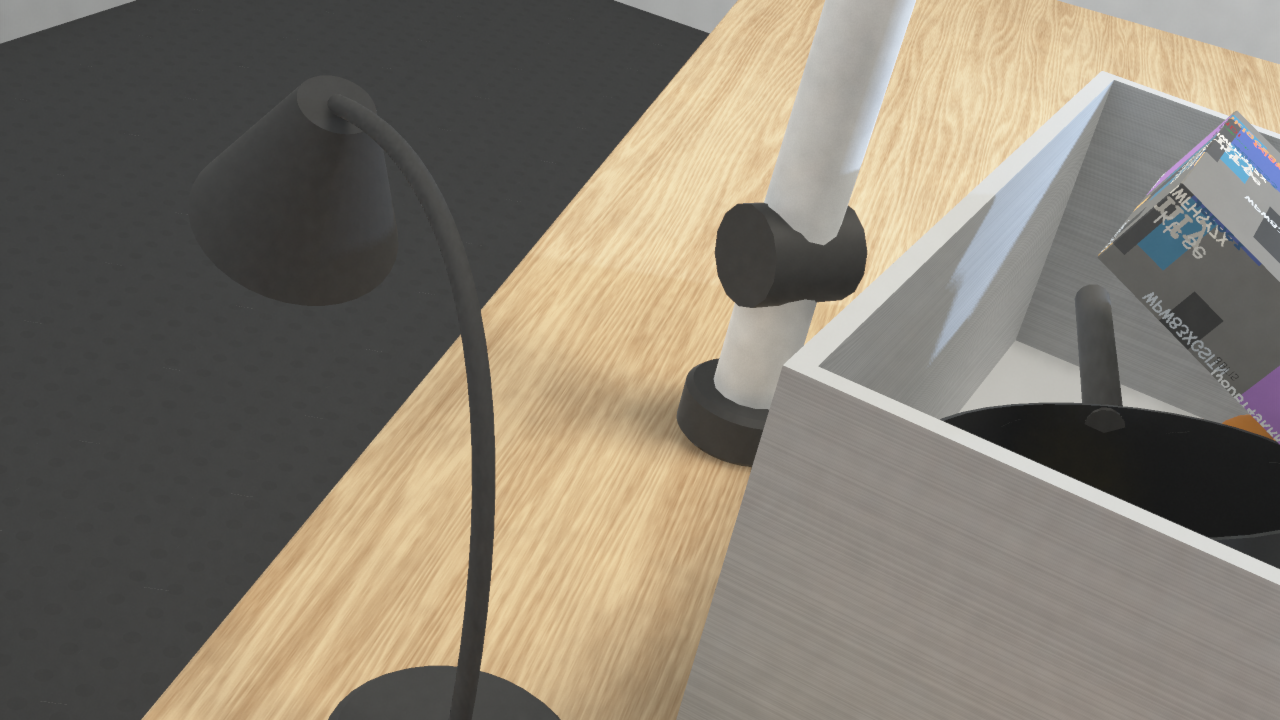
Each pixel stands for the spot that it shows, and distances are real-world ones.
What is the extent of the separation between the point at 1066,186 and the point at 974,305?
8.10 inches

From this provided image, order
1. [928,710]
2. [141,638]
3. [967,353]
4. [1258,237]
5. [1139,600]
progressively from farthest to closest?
[141,638] → [967,353] → [1258,237] → [928,710] → [1139,600]

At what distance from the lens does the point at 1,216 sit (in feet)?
9.11

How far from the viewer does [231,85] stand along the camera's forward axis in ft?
11.34

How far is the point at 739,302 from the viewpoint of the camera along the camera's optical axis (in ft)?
3.31

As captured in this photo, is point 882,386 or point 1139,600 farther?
point 882,386

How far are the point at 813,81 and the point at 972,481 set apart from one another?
1.107ft

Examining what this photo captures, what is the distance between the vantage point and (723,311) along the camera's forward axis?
48.44 inches

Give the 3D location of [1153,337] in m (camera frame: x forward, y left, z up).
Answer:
(1.239, -0.382, 0.017)

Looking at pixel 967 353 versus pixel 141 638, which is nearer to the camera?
pixel 967 353

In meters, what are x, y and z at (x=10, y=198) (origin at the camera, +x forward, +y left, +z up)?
(2.837, 1.073, 0.275)

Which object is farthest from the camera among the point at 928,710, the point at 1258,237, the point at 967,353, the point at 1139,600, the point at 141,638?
the point at 141,638

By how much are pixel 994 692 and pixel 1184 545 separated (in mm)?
113

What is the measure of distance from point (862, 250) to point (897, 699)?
13.60 inches

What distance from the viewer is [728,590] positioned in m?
0.76

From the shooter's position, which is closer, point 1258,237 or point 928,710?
point 928,710

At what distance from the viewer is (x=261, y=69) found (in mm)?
3564

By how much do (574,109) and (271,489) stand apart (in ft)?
5.53

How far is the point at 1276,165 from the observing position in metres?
0.93

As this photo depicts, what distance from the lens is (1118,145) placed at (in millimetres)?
1200

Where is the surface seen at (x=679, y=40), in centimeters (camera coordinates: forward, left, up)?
(434.2, -10.3, 83.4)

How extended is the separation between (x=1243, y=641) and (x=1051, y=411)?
0.26 meters

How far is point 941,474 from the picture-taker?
69.0 cm
